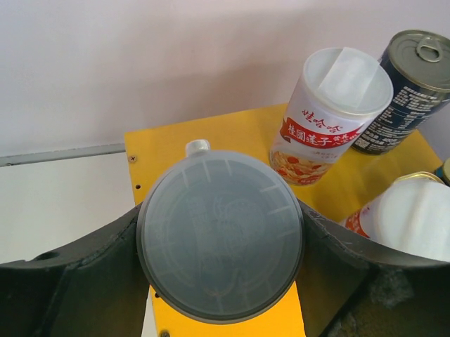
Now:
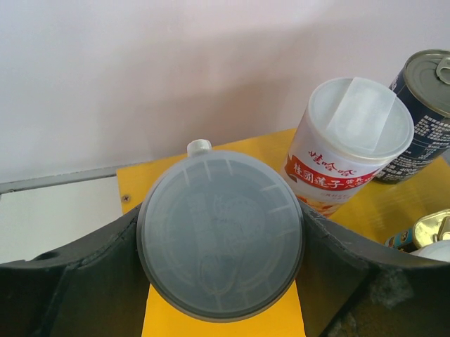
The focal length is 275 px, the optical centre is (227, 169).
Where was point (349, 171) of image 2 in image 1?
[336, 127]
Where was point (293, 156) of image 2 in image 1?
[288, 118]
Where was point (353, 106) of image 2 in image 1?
[342, 71]
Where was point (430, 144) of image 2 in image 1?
[408, 114]
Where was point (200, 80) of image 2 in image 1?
[199, 60]
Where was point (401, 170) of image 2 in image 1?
[383, 141]
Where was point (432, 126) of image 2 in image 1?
[410, 96]
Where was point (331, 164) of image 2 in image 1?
[321, 121]
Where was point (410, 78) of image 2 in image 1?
[394, 54]
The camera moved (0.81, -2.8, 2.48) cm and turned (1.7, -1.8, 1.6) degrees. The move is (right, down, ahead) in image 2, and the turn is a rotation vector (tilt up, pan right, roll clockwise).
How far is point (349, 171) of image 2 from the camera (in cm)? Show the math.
Same point in image 1: (336, 127)
Lens distortion: small
Corrected for the turn = (336, 127) rotated by (-1.7, 1.8, -1.6) degrees = (345, 132)
Disparity in y = 132 − 171 = -39 px
Pixels from centre = 132 − 169 = -37 px
Depth = (focal length × move down − pixels from centre × move ahead) ÷ disparity = (275 × (-2.8) − (-37) × 2.48) ÷ (-39) = (-770 − (-91.76)) ÷ (-39) = -678.24 ÷ (-39) = 17.4 cm
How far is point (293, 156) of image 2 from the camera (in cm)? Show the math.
Same point in image 1: (288, 118)
Lens distortion: small
Corrected for the turn = (288, 118) rotated by (-1.7, 1.8, -1.6) degrees = (295, 124)
Disparity in y = 124 − 156 = -32 px
Pixels from centre = 124 − 169 = -45 px
Depth = (focal length × move down − pixels from centre × move ahead) ÷ disparity = (275 × (-2.8) − (-45) × 2.48) ÷ (-32) = (-770 − (-111.6)) ÷ (-32) = -658.4 ÷ (-32) = 20.6 cm
